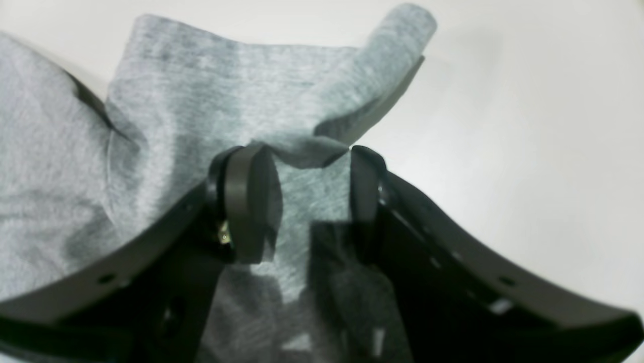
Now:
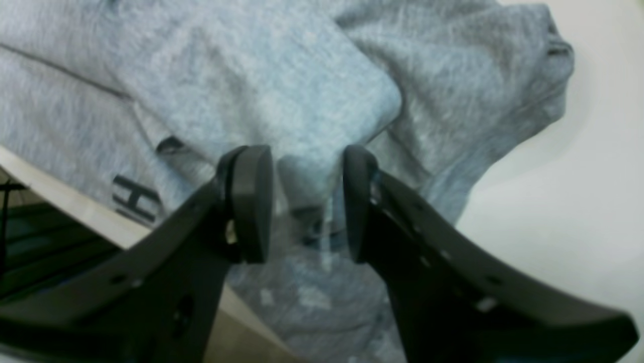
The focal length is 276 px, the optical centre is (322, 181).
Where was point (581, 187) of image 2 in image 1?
out of view
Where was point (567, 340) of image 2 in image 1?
on the gripper
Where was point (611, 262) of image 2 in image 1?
out of view
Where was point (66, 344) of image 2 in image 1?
on the gripper
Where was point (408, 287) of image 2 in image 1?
on the gripper
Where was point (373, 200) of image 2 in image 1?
on the gripper
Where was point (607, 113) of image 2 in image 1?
out of view
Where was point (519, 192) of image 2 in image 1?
out of view
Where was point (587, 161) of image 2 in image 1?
out of view
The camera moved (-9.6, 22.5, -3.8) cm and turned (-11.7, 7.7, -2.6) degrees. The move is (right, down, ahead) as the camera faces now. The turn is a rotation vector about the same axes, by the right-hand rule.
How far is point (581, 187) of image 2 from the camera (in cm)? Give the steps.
Match in image 1: out of view, so can't triangulate
Depth ≈ 17.2 cm
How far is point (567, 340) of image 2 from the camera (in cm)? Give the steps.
Match in image 1: it moves with the camera, so can't triangulate
Depth ≈ 3.9 cm
